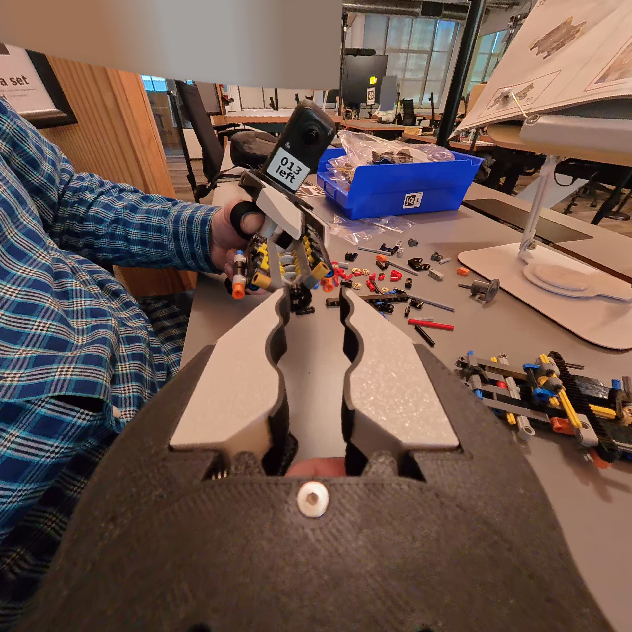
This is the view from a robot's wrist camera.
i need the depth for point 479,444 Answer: 2.5in from the camera.
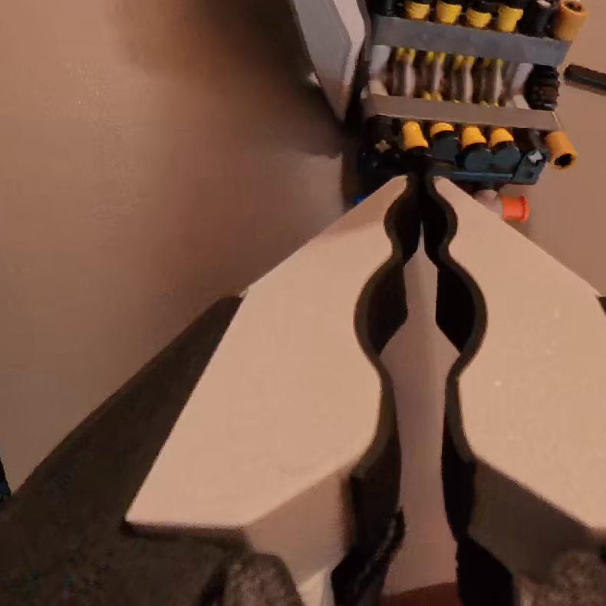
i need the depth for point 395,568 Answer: 5.8in from the camera.
